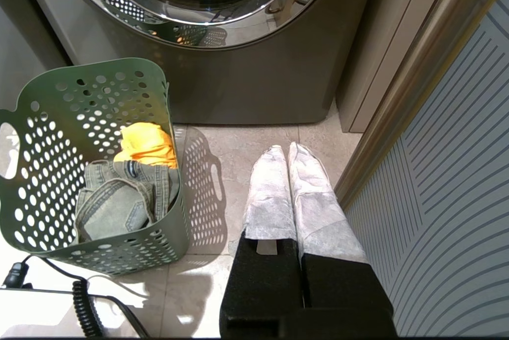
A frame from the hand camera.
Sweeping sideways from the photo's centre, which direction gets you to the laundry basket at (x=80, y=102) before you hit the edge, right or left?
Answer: left
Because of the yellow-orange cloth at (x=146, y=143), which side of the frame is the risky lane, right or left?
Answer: left
